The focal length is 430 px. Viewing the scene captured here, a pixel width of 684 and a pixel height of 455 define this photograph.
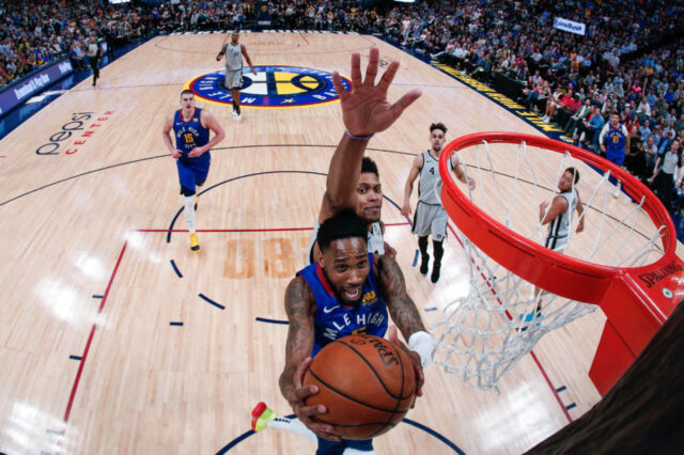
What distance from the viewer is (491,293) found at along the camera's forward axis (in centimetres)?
447

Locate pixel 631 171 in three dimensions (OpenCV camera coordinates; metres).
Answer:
(5.38, -1.05, 8.05)

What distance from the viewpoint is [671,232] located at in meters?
2.34

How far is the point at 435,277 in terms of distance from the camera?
488 centimetres

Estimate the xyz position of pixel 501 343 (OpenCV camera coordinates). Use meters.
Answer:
(1.54, 1.11, 4.15)

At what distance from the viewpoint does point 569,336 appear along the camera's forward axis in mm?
4340

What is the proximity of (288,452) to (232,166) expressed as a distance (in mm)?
5461

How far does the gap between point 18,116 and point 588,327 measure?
39.0ft

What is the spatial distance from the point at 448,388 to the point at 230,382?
1.89 meters

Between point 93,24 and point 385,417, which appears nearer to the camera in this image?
point 385,417

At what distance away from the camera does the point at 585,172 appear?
7789mm

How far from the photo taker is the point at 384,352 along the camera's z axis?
173cm

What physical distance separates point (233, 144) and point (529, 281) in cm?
722

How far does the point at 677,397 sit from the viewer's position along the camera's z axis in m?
0.36

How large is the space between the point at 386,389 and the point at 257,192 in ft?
17.9

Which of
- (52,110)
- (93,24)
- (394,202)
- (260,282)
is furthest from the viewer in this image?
(93,24)

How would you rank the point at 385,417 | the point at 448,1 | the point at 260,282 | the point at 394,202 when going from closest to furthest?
1. the point at 385,417
2. the point at 260,282
3. the point at 394,202
4. the point at 448,1

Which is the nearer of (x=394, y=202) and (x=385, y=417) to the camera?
(x=385, y=417)

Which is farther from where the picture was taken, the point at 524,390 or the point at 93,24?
the point at 93,24

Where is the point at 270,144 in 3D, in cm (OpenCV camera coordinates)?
(-141, -164, 855)

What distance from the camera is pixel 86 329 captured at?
4.24 metres

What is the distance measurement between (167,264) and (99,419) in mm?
2032

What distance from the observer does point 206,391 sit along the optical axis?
144 inches
